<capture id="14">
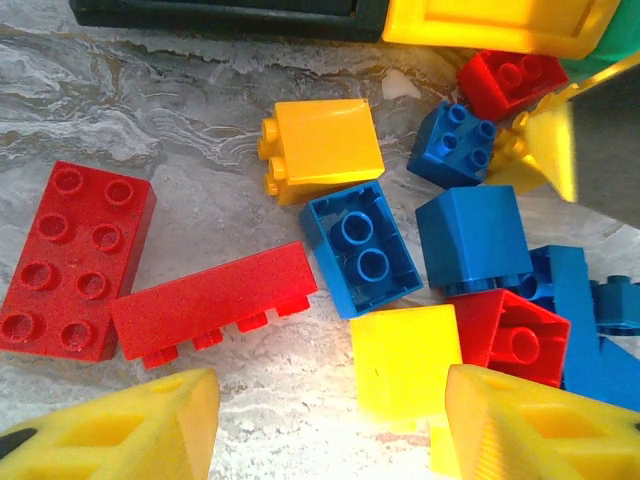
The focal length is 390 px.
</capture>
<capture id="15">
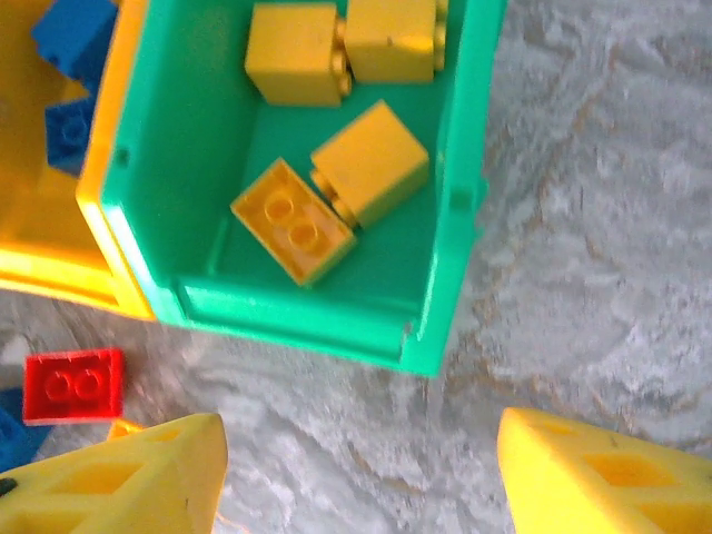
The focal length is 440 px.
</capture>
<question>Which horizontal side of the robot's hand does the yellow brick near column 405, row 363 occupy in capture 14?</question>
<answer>right</answer>
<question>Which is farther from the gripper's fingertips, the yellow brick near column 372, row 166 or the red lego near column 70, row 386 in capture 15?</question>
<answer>the red lego</answer>
